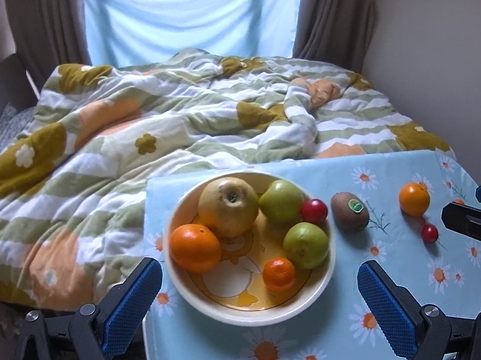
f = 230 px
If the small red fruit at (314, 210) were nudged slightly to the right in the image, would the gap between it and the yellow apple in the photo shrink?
no
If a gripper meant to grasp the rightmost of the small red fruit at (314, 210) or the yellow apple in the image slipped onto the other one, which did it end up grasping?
the yellow apple
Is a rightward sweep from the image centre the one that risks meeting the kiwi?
yes
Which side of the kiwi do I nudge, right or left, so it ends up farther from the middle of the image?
left
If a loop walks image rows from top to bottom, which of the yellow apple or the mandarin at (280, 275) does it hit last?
the mandarin
